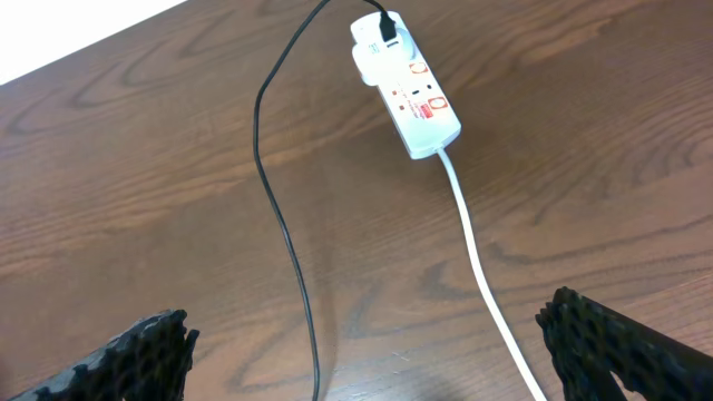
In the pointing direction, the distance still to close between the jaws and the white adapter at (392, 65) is 36.8 cm.
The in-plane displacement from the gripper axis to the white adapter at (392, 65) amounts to 4.3 cm to the right and 3.9 cm up.
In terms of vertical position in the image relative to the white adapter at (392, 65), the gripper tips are further down.
